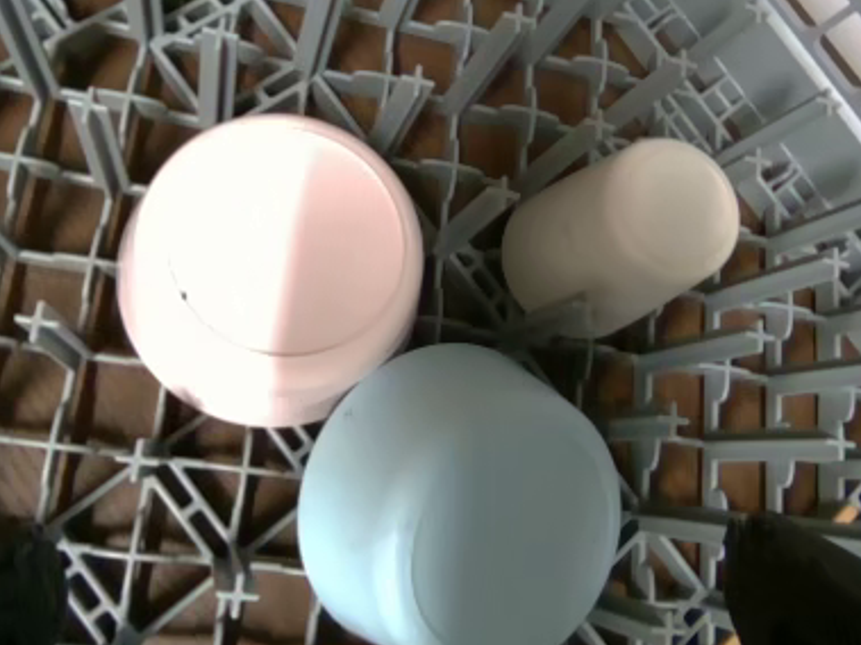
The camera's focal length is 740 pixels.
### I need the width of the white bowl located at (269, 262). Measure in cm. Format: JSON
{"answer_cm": 11.2}

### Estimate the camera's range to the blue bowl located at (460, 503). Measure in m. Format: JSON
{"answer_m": 0.234}

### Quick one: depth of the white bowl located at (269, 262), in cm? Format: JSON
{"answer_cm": 24.8}

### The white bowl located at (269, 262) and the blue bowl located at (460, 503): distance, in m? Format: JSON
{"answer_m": 0.100}

